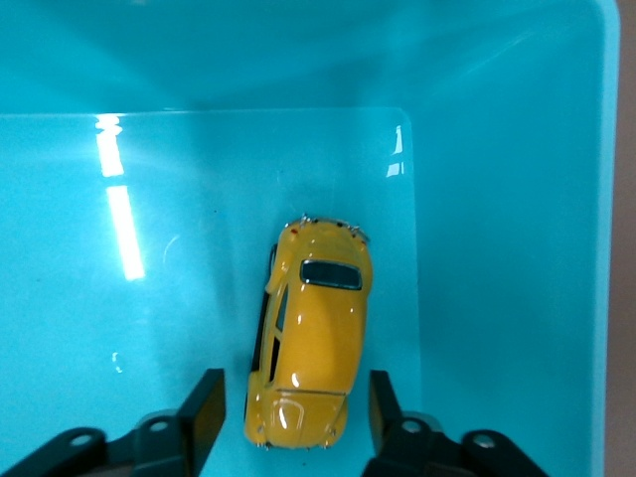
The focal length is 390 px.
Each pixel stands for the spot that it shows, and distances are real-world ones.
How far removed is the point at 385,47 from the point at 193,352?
14.9 centimetres

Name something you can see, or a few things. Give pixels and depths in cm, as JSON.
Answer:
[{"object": "bin", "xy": [517, 249], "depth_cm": 13.4}]

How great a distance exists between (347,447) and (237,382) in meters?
0.069

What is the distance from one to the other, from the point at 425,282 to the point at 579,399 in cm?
8.3

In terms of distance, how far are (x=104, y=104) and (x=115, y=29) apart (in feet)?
0.179

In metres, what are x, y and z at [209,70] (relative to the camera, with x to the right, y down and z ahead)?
(-0.039, -0.060, 0.134)

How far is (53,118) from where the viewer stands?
15.5cm

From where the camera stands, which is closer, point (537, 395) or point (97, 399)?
point (537, 395)

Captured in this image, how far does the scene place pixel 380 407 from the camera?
12.8 cm

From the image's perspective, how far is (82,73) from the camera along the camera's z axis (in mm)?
128

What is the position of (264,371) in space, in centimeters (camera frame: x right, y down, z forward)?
(-2.3, 5.2, 15.7)

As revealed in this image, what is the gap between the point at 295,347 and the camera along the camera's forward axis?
0.151m

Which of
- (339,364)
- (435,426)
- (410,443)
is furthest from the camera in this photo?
(435,426)

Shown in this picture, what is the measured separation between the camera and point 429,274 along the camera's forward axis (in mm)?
186

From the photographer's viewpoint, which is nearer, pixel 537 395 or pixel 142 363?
pixel 537 395

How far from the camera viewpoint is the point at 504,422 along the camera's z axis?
0.152 meters

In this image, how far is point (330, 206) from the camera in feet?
0.598

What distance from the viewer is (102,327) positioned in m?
0.167
